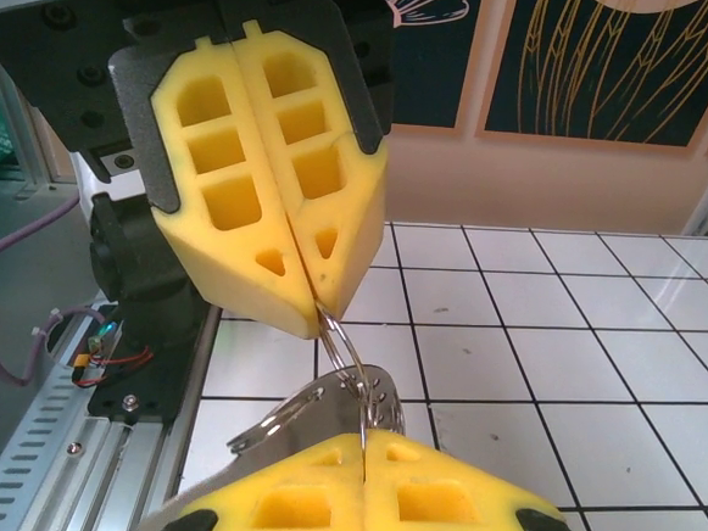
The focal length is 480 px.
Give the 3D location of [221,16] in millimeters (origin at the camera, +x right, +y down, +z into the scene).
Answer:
(-30, -57, 112)

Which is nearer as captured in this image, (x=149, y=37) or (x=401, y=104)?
(x=149, y=37)

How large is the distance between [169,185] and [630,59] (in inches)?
28.16

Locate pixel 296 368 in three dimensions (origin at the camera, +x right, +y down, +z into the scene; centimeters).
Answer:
(-5.3, 9.6, 44.4)

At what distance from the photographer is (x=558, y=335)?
1.675ft

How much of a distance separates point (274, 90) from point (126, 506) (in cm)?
33.0

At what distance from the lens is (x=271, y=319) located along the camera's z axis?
10.8cm

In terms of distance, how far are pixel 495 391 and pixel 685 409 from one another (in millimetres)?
179

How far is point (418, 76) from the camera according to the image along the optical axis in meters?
0.64

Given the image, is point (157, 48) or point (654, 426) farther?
point (654, 426)

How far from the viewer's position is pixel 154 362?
42.1 cm

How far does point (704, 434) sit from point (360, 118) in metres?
0.48

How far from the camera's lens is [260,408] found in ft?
1.32

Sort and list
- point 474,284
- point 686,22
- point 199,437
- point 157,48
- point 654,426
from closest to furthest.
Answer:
point 157,48
point 199,437
point 654,426
point 474,284
point 686,22

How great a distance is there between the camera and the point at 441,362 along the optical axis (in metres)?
0.47

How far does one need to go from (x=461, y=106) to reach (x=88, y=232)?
510 mm

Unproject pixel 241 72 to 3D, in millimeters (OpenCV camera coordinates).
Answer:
(-25, -42, 107)

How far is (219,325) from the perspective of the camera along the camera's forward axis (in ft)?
1.57

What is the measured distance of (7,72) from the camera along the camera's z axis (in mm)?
113

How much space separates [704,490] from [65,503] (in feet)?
1.59

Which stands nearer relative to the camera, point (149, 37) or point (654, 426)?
point (149, 37)

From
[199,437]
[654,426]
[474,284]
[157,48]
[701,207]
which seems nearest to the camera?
[157,48]

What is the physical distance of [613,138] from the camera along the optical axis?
69.4cm
